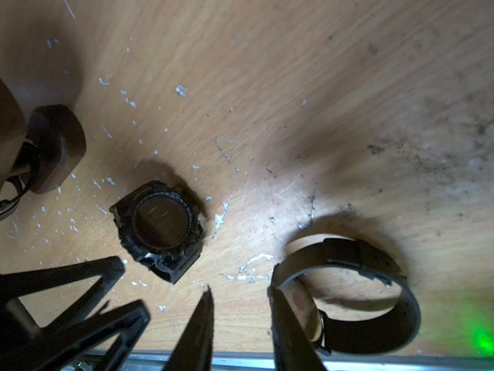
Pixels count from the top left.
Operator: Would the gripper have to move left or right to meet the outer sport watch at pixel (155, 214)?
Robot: Left.
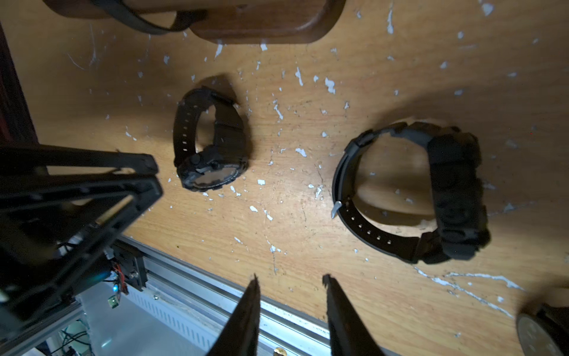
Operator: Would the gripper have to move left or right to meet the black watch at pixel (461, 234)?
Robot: Right.
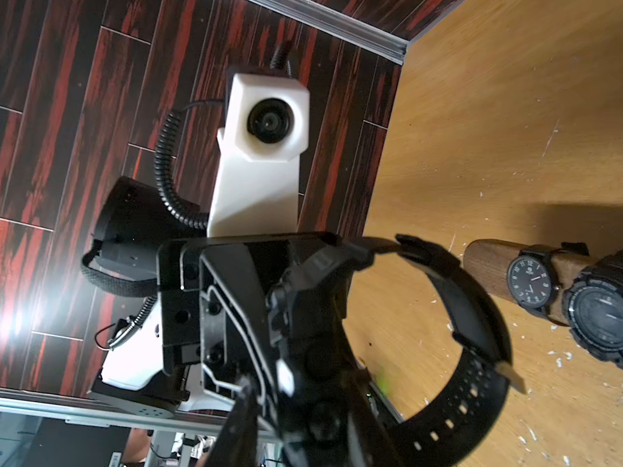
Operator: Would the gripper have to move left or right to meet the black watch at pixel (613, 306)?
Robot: Right.
